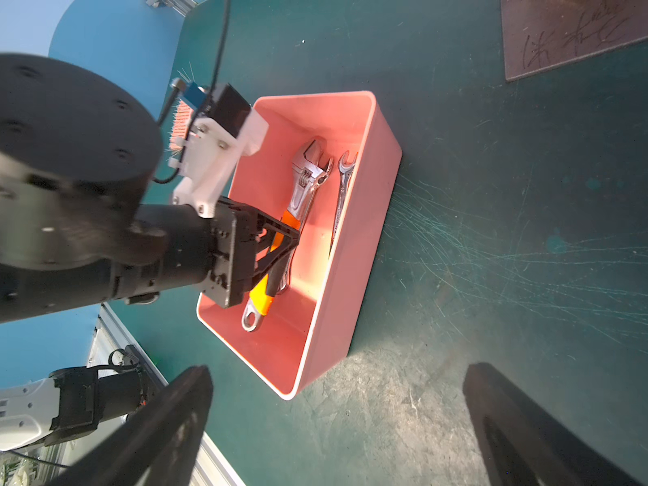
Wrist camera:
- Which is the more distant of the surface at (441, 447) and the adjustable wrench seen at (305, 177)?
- I'd go with the adjustable wrench seen at (305, 177).
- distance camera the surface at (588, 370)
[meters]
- Approximately 0.177 m.
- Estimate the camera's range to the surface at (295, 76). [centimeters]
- 39.0 cm from the camera.
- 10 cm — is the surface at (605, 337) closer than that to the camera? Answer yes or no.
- No
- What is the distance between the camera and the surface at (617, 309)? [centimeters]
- About 17.2 cm from the camera.
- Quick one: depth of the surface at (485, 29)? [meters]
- Maybe 0.243 m.
